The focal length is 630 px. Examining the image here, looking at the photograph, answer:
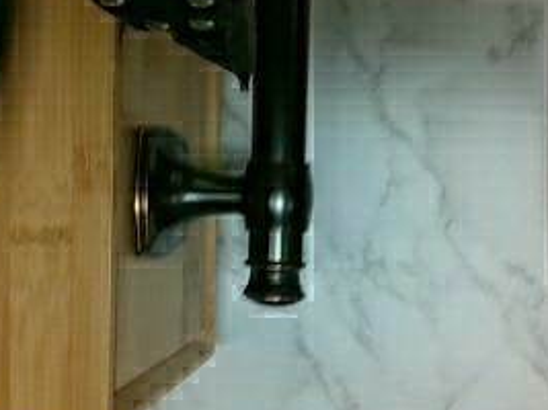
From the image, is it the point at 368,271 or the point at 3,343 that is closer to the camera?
the point at 3,343

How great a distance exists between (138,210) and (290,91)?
72 mm

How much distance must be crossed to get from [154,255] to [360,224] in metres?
0.118

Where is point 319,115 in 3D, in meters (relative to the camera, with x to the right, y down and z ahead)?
(0.023, -0.046, 0.326)

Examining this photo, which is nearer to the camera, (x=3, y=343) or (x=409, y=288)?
(x=3, y=343)

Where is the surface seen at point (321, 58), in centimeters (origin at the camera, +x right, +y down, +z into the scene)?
(2.4, -7.5, 32.5)

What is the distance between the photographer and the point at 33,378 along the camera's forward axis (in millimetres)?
218

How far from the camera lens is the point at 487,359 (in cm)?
31.3

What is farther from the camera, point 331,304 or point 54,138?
point 331,304

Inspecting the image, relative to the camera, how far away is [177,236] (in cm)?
25.9

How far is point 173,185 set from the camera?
23.9 cm

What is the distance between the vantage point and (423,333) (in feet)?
1.046

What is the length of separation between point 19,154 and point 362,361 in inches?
7.77

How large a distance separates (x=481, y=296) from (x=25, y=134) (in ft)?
0.726

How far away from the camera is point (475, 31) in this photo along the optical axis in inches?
12.18

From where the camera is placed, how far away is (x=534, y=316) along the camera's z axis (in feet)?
1.010

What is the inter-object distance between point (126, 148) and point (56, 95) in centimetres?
2.9

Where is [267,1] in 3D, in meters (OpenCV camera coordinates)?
(-0.002, -0.076, 0.238)

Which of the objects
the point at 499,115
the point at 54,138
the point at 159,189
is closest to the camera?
the point at 54,138

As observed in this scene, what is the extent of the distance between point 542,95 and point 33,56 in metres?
0.227

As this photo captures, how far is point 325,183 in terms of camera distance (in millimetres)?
327

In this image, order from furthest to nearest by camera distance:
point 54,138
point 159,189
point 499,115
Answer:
point 499,115 > point 159,189 > point 54,138

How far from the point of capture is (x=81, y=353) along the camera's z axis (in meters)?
0.214
